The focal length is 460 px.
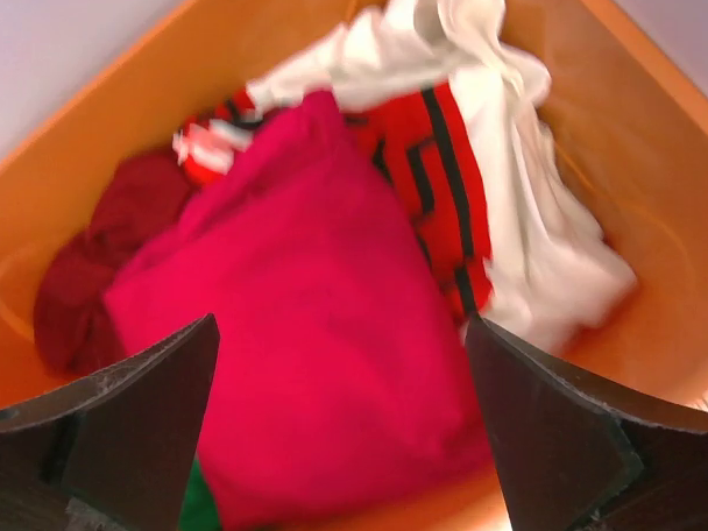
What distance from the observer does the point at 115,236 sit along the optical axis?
288mm

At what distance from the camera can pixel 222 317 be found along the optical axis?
0.250 m

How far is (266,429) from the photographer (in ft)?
0.823

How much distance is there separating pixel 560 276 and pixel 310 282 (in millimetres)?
129

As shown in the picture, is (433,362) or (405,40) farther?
(405,40)

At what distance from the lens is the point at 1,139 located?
253mm

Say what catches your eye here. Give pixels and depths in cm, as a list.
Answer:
- white cloth t-shirt (523, 218): 23.8 cm
- dark red t-shirt (104, 253): 29.5 cm
- crumpled crimson cloth t-shirt (302, 241): 22.7 cm

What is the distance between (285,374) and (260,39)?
18.6 centimetres

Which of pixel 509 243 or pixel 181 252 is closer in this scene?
pixel 509 243

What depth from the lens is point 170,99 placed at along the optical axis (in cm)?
25.8

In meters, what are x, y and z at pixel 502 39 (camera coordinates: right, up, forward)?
(0.079, 0.121, 0.242)

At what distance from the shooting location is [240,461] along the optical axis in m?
0.266

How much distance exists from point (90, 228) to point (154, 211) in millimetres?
51

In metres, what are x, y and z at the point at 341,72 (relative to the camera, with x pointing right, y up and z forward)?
(-0.007, 0.116, 0.274)

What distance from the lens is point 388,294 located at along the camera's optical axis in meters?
0.216

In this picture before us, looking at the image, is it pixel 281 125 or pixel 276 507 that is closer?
pixel 281 125

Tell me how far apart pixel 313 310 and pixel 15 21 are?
193 mm

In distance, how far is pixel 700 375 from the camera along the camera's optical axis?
171mm
